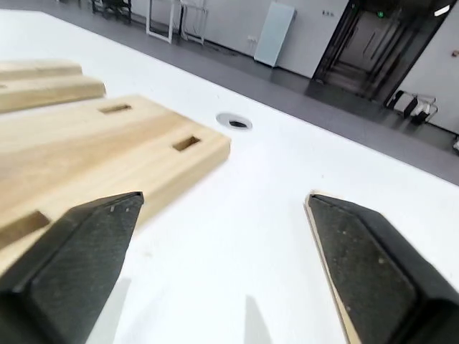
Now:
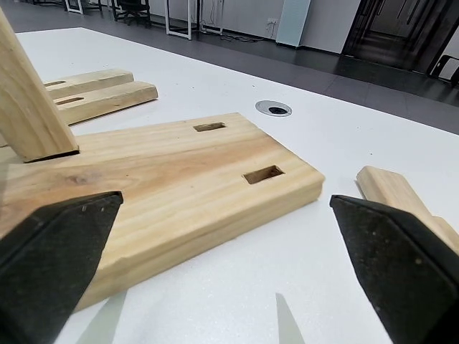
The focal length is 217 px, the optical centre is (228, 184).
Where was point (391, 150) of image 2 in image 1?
[342, 174]
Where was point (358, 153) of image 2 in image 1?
[310, 174]
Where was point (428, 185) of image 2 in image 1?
hidden
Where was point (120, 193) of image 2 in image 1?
on the gripper
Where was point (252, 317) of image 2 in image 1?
out of view
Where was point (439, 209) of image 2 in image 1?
hidden
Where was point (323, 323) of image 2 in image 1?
out of view
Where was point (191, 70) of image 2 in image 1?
[154, 72]
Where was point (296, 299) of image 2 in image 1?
out of view
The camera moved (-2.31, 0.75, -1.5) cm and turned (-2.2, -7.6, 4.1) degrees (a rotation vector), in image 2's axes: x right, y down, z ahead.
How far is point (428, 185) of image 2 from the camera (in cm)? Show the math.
Same point in image 1: hidden, so can't triangulate
Estimated depth ~ 21.4 cm
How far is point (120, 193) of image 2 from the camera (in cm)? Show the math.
Same point in image 1: it moves with the camera, so can't triangulate
Estimated depth ~ 9.5 cm
